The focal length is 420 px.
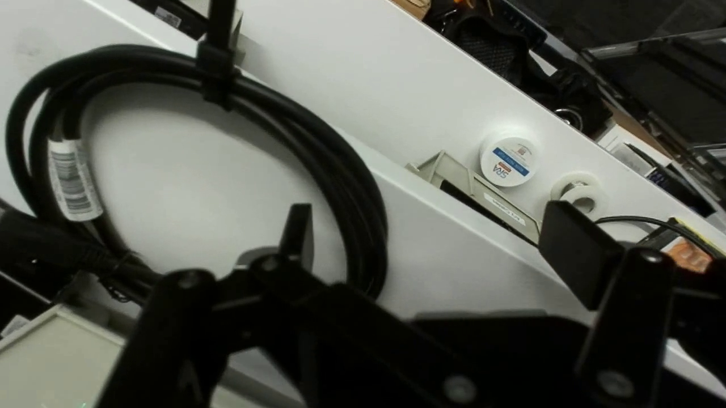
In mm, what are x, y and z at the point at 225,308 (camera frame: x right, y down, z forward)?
(-33, 24, 98)

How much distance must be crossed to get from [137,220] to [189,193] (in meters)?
0.04

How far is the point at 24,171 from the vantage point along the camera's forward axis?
18.1 centimetres

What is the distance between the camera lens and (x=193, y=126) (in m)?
0.17

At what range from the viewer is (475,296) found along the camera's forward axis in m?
0.19

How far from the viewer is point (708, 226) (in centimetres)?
56.8

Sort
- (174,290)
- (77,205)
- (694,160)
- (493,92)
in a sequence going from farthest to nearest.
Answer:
(694,160) → (493,92) → (77,205) → (174,290)

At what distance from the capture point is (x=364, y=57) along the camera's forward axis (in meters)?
0.51

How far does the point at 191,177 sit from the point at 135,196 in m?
0.03

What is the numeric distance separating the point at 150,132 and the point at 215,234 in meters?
0.05

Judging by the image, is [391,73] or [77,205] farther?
[391,73]

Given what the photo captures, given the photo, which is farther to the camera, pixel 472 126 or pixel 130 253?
pixel 472 126

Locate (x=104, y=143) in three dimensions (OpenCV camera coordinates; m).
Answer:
(-0.113, -0.027, 0.180)

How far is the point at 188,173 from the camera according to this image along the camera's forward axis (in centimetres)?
18.3

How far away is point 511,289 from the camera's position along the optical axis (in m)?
0.19

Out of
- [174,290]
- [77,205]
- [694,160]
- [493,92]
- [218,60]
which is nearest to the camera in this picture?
[174,290]

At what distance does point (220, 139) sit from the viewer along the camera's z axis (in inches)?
6.75

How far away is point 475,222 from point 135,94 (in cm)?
14.9

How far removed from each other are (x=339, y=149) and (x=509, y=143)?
0.41 metres

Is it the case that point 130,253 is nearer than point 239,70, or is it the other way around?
point 239,70

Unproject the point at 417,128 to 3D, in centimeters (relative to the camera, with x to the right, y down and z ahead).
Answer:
(6.7, -10.0, 54.1)

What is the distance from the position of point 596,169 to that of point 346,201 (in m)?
0.49

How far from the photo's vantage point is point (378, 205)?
0.17 metres
